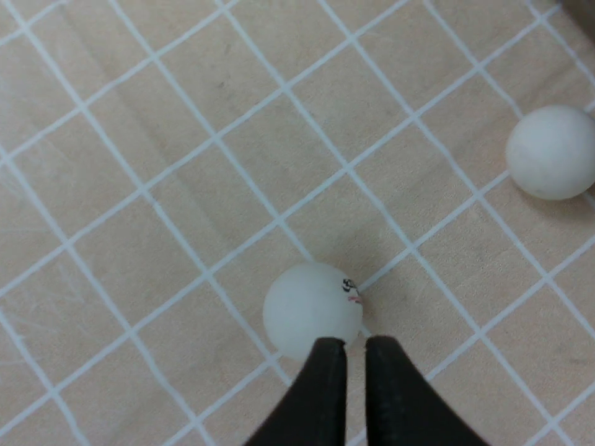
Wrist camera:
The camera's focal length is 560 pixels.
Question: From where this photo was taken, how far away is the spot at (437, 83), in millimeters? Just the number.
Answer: 263

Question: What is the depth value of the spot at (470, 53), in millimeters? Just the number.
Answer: 265

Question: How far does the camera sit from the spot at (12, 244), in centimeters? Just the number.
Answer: 25.6

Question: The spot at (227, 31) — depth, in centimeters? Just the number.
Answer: 27.1

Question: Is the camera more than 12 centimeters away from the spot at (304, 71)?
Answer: Yes

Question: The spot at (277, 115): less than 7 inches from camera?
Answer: No

